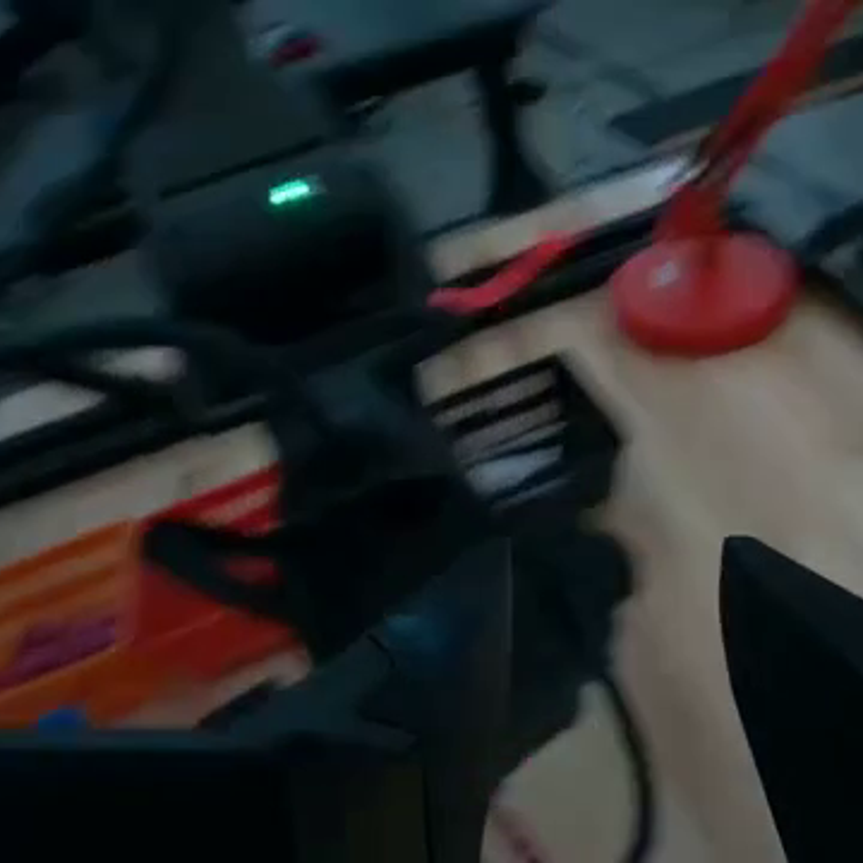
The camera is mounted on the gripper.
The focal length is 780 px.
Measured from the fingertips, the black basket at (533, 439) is 0.440 m away.
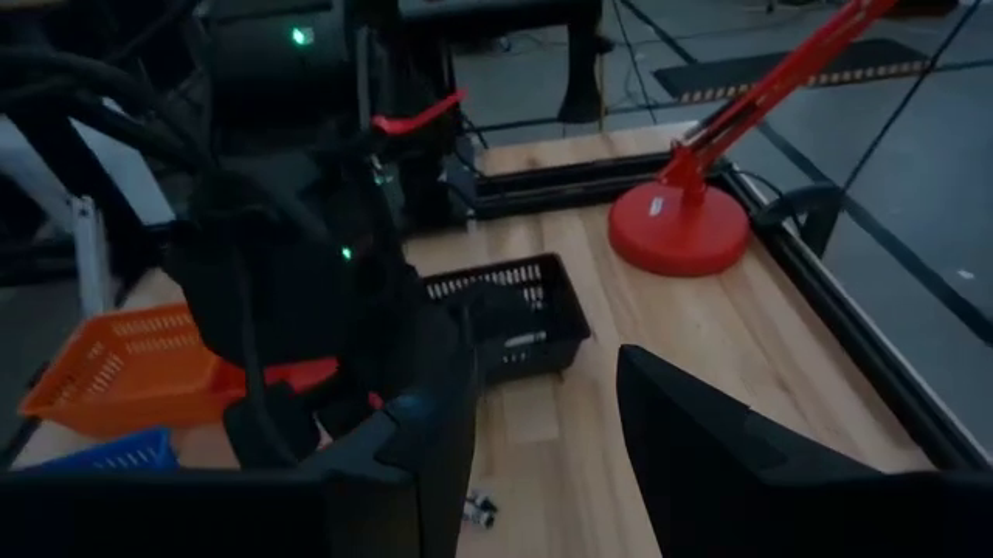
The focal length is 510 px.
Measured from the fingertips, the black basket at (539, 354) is 0.309 m away.
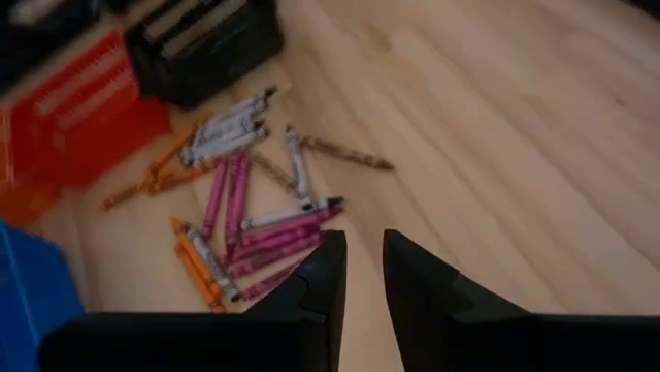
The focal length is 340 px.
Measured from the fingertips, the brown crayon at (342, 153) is 0.180 m away.
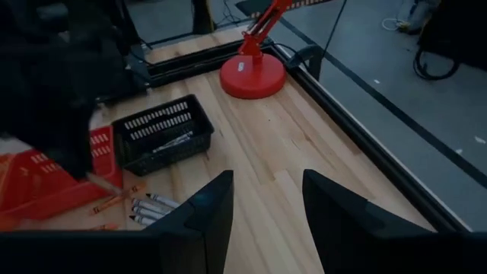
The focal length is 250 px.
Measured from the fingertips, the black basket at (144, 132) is 0.412 m away.
